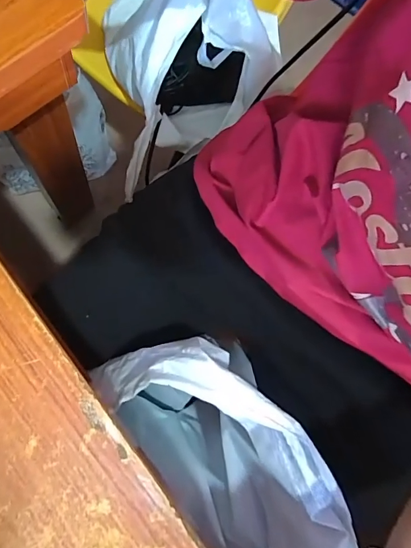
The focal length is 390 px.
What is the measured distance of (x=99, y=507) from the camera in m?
0.26

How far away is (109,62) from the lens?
0.60 m

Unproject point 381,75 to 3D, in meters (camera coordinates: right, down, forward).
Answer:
(0.092, -0.114, 0.226)

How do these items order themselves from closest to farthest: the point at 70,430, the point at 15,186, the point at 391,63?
the point at 391,63 < the point at 70,430 < the point at 15,186

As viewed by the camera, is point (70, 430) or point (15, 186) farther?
point (15, 186)

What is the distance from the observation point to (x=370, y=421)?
412mm

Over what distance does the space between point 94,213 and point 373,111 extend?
69.9 cm

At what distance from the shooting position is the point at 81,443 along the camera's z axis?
0.26m

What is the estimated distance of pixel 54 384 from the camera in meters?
0.26

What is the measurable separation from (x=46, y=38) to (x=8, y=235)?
25.80 inches

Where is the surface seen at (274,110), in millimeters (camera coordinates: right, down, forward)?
(62, -172, 394)

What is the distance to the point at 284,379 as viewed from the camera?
41.4 cm

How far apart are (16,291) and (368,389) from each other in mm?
310

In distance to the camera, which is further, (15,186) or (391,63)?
(15,186)

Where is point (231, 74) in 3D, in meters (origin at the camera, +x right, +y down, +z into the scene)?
(0.034, -0.322, 0.591)

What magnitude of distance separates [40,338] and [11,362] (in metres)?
0.02

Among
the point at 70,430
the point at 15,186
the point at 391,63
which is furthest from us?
the point at 15,186

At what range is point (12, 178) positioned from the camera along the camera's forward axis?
72.9cm

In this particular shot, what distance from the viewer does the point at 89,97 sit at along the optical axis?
66.1cm

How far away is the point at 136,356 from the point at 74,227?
1.802ft

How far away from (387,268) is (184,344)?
0.17 meters

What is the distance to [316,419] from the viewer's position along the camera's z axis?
0.42 meters
